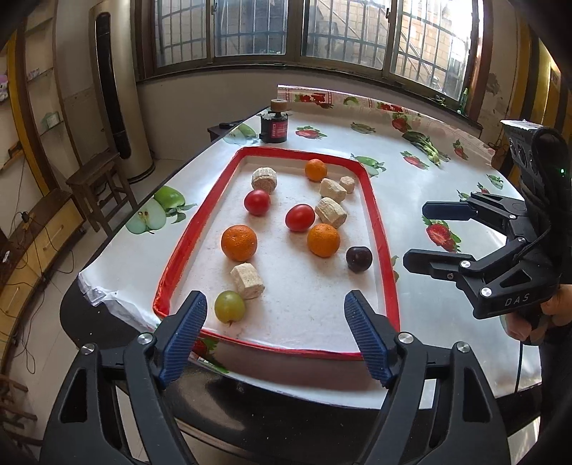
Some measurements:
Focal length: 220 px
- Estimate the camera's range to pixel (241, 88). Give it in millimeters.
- About 1313 mm from the camera.
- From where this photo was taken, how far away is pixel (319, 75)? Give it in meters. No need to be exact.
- The camera is 1.12 m from pixel (319, 75).
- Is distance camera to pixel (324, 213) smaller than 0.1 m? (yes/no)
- no
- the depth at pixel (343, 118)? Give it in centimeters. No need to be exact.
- Somewhere near 61 cm.
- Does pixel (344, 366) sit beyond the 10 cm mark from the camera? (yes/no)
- yes
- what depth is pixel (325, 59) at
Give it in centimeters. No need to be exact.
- Maybe 111 cm.
